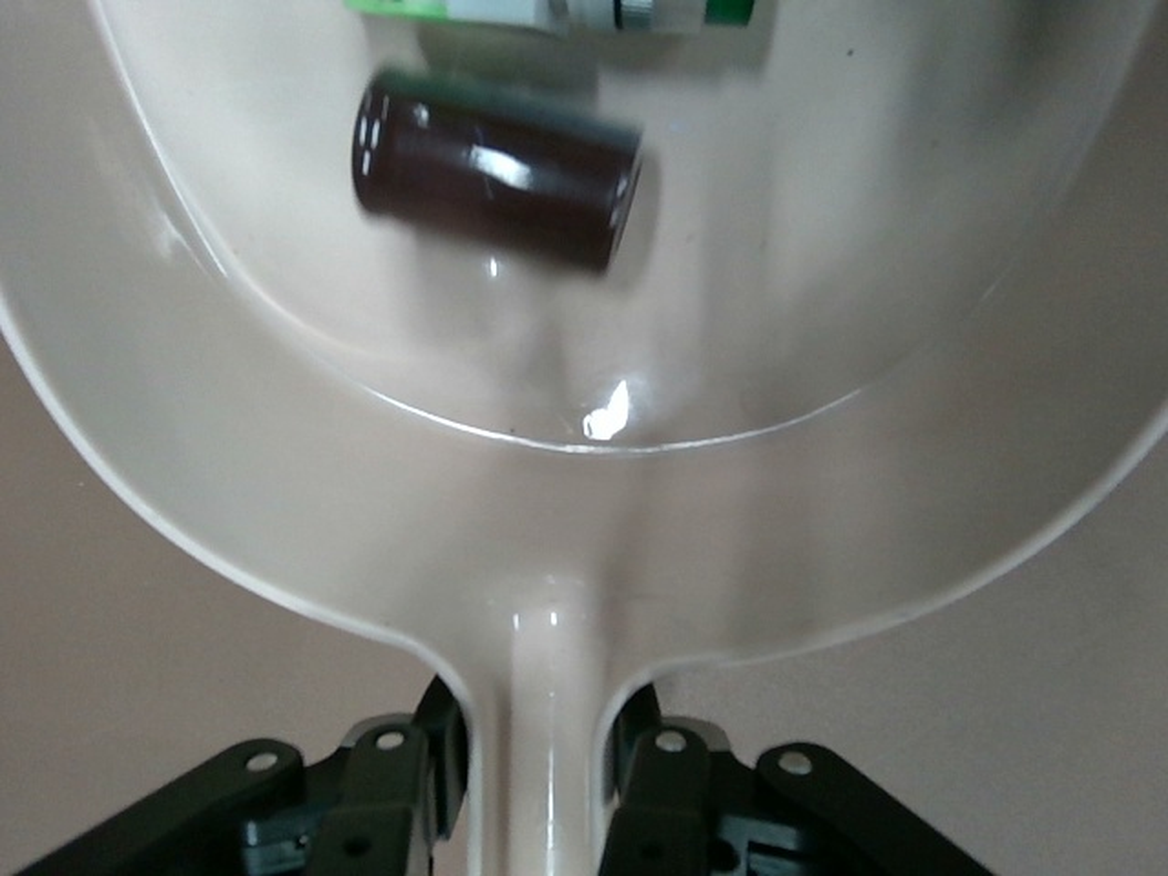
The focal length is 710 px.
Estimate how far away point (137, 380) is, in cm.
14.4
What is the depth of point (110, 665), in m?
0.239
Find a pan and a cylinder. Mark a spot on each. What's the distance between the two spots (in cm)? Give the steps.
Pan: at (550, 495), depth: about 17.9 cm
Cylinder: at (495, 170), depth: about 15.4 cm
Difference across the image: about 7.3 cm
Depth difference = 17.9 - 15.4 = 2.5 cm
Total distance = sqrt(difference across the image^2 + depth difference^2) = sqrt(7.3^2 + 2.5^2) = 7.7 cm
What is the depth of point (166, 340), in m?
0.155
